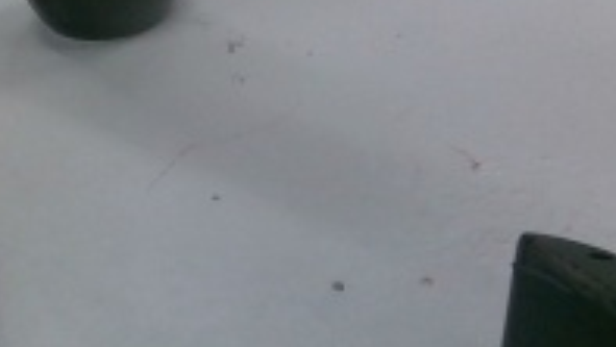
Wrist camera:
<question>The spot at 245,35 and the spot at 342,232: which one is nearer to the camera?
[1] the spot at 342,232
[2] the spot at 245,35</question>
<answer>1</answer>
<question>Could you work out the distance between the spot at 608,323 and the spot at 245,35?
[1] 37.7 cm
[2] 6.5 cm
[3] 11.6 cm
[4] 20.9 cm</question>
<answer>4</answer>
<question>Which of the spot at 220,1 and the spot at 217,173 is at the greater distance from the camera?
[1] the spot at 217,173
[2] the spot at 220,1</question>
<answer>2</answer>
